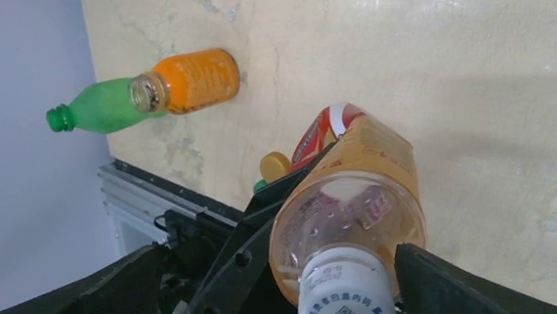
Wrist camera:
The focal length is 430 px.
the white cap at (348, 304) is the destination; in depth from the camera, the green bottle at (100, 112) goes closer
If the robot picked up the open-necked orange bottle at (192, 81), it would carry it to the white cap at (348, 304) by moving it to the right in the frame.
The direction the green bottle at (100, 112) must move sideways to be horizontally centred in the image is right.
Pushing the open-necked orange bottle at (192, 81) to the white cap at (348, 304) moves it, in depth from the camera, closer
